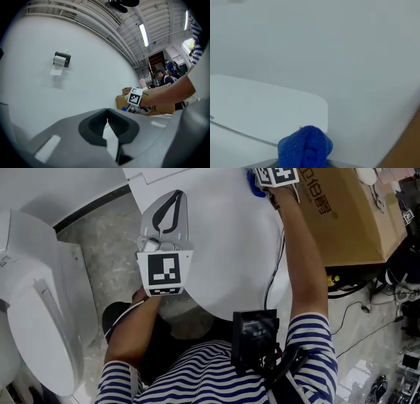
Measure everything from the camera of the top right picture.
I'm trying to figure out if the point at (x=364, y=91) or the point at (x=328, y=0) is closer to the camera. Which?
the point at (x=328, y=0)

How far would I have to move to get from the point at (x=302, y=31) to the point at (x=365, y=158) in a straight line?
63.1 cm

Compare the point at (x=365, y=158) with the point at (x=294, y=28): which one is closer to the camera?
the point at (x=294, y=28)

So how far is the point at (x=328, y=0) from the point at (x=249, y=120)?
40.7 cm

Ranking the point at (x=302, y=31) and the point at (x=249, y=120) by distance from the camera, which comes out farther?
the point at (x=302, y=31)

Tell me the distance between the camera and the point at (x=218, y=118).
16.0 cm

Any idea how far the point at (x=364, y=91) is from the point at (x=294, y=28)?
33.2 cm

